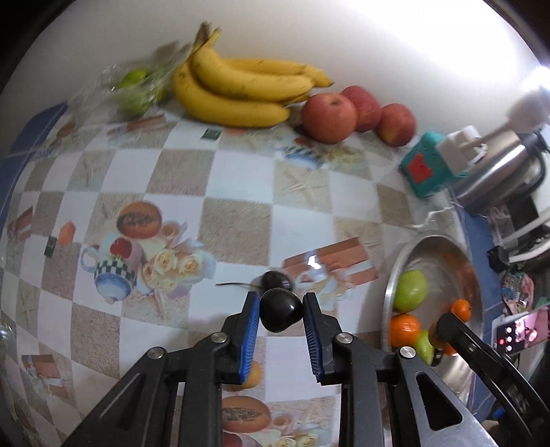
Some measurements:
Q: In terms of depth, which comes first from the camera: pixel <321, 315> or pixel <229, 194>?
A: pixel <321, 315>
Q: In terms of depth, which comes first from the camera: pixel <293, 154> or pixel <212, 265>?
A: pixel <212, 265>
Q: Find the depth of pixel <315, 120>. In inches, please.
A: roughly 9.0 in
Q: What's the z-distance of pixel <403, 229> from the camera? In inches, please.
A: roughly 9.5 in
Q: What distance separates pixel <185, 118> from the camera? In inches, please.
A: roughly 9.1 in
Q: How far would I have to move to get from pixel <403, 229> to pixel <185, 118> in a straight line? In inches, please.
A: roughly 12.8 in
